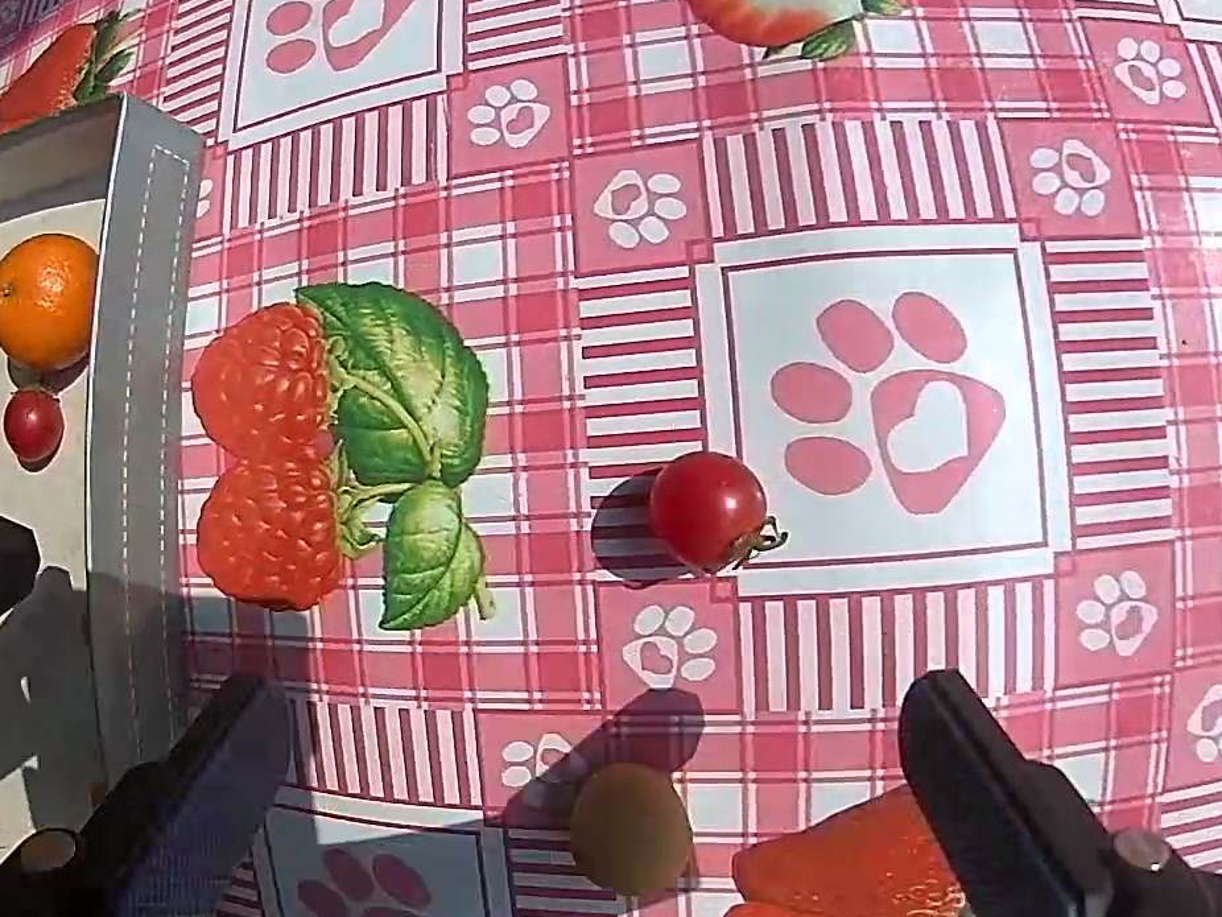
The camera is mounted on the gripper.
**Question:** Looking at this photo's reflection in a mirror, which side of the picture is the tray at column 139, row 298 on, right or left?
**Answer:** Right

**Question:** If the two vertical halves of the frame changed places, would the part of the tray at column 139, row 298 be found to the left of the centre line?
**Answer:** No

